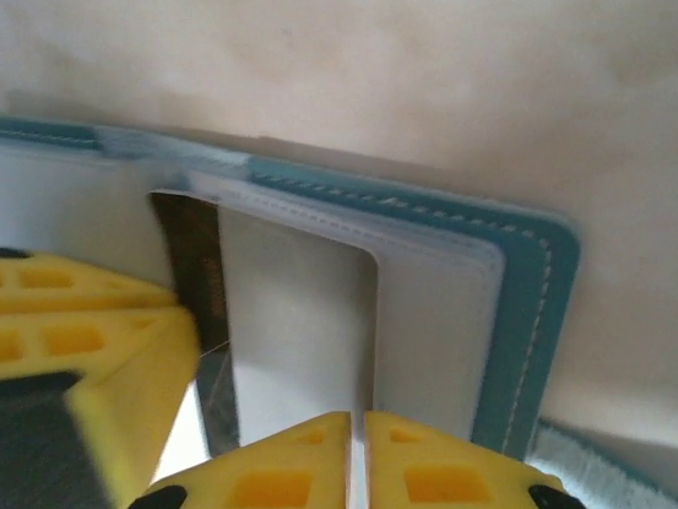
> Estimate the camera's range to pixel (x=80, y=398). Use a full sentence.
Pixel (x=80, y=398) is at a depth of 76 mm.
> Checking: how far is pixel (x=79, y=84) from my camera right now? Use a full sentence.
Pixel (x=79, y=84) lies at roughly 109 mm from the camera.
> Between pixel (x=79, y=84) and pixel (x=298, y=314), what's the distance? Use a full sentence.
The actual distance between pixel (x=79, y=84) and pixel (x=298, y=314) is close to 72 mm.
> Checking: how far is pixel (x=670, y=254) from my camera right now? Use a full sentence.
The camera is separated from pixel (x=670, y=254) by 64 mm.
> How long would a straight line from pixel (x=80, y=398) to pixel (x=670, y=254) be? Use a full sentence.
From pixel (x=80, y=398) to pixel (x=670, y=254) it is 90 mm.
> Tell me the distance from the viewpoint to pixel (x=298, y=314). Use a full sentence.
Pixel (x=298, y=314) is at a depth of 94 mm.
